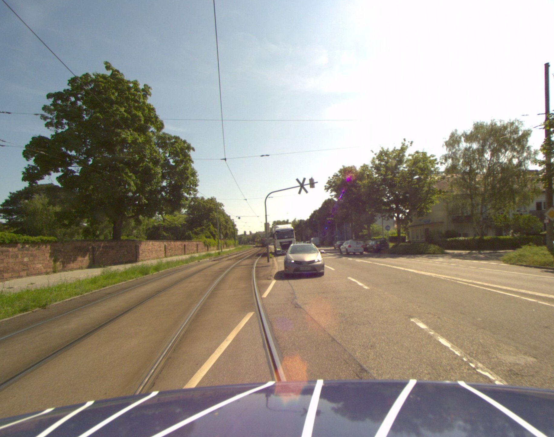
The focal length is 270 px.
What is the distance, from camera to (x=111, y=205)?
75.5 feet

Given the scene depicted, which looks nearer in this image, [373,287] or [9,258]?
[373,287]

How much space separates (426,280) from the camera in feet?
30.9

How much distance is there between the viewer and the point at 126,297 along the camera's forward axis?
1002cm

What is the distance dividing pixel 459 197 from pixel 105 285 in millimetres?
29081

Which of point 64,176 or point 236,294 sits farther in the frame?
point 64,176

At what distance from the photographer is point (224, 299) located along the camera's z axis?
8.36 metres

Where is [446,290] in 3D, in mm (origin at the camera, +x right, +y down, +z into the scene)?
(5224, 2192, 7563)

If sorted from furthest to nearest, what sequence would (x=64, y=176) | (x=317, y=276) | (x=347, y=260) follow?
(x=64, y=176), (x=347, y=260), (x=317, y=276)

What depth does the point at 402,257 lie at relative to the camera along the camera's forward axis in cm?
2088

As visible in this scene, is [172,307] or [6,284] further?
[6,284]

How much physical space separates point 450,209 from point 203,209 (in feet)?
223

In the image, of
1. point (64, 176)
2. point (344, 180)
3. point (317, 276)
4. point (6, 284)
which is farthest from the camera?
point (344, 180)

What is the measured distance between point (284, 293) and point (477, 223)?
33044mm

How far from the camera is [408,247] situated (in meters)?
25.9

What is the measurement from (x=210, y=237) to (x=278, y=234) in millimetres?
31812

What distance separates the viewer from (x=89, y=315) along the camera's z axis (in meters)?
7.65

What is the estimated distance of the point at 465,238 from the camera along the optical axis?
997 inches

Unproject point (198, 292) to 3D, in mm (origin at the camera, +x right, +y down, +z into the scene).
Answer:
(-2586, 2567, 9742)

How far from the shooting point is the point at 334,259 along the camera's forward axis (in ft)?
73.2

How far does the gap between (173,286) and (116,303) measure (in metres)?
2.95

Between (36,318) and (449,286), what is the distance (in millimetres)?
11506

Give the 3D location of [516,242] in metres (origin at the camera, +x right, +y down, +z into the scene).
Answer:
(23.70, 2.28, 23.62)
